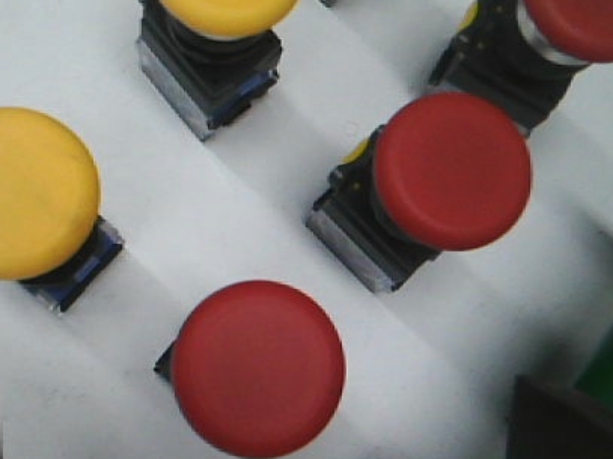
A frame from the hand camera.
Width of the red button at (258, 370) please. 3.8 cm
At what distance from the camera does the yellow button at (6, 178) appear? 16.1 cm
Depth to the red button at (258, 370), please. 16.0 cm
